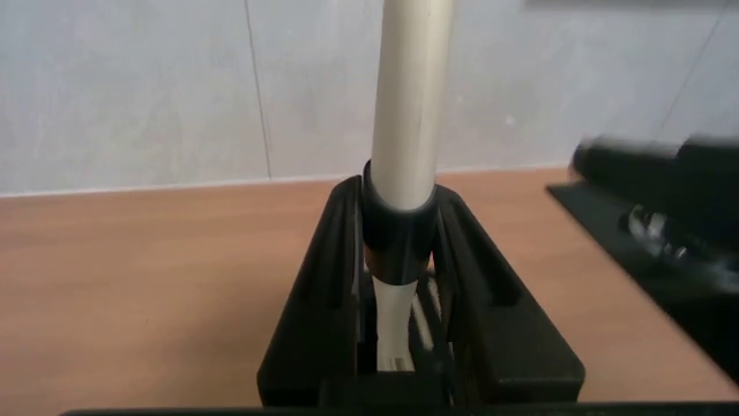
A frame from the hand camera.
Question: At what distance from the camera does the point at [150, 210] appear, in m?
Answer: approximately 0.591 meters

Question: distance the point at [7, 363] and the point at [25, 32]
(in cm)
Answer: approximately 46.1 centimeters

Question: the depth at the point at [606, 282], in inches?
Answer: approximately 21.5 inches

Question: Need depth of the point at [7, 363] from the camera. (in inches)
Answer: approximately 14.7 inches

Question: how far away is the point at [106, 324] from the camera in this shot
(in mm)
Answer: approximately 419 millimeters

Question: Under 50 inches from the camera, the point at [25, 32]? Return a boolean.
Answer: true

